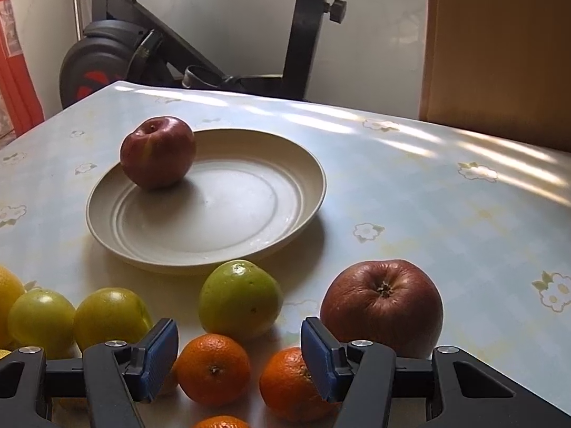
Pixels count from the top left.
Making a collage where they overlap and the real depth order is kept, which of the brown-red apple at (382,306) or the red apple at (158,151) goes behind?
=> The red apple.
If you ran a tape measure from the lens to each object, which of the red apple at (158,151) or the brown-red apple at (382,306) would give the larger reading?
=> The red apple.
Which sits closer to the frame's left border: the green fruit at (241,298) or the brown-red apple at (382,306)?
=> The green fruit.
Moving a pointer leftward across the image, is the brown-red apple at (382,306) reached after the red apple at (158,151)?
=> No.
